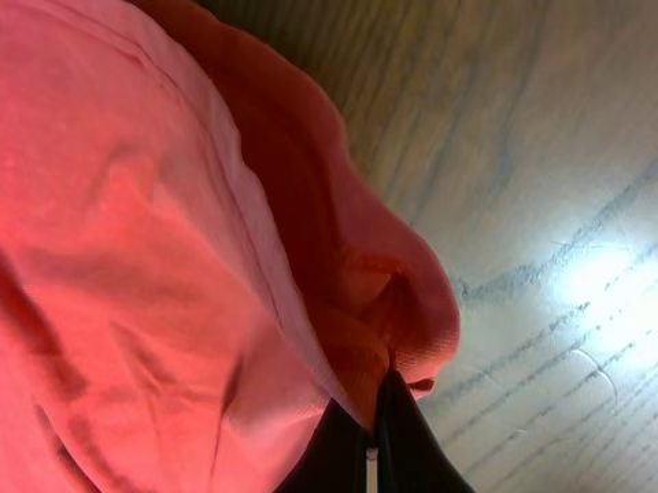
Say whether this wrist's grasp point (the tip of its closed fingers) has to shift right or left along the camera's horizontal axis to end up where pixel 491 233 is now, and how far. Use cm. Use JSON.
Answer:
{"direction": "right", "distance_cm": 5.5}

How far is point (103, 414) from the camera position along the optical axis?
24.2 cm

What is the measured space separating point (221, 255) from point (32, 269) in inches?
4.01

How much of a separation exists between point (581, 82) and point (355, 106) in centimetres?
7.8

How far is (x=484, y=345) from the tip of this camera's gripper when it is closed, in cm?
11.2

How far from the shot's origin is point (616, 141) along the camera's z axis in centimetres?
14.6

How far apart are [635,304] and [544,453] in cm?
8.7

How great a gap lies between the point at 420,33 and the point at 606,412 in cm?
17.9

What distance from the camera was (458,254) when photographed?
176mm

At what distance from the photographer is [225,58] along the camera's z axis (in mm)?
163

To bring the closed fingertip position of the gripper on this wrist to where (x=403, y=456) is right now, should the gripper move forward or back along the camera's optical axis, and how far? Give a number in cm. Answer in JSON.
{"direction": "back", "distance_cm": 3.4}

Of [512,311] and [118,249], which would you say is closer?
[512,311]

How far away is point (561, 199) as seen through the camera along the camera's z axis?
0.158 m

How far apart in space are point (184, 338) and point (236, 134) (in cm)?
10.4

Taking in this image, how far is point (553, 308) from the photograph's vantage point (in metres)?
0.175

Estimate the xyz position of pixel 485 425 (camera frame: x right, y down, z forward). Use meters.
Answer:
(0.075, 0.085, 0.205)

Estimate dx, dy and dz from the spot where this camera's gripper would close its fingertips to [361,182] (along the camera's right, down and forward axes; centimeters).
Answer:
(0.3, -5.7, 6.1)

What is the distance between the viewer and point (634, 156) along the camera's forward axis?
0.146 meters

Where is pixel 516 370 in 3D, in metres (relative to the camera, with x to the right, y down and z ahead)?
(0.083, 0.055, 0.190)

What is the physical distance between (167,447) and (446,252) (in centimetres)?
18.0

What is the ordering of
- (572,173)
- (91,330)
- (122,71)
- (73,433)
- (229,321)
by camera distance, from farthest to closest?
(73,433), (91,330), (229,321), (122,71), (572,173)

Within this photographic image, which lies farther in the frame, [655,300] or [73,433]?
[73,433]

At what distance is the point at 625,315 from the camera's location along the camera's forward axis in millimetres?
169

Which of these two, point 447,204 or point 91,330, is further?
point 91,330

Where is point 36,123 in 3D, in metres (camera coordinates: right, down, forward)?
(-0.120, -0.051, 0.193)

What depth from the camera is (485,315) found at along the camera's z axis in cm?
18.3

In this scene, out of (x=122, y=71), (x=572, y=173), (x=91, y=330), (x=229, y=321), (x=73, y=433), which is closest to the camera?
(x=572, y=173)
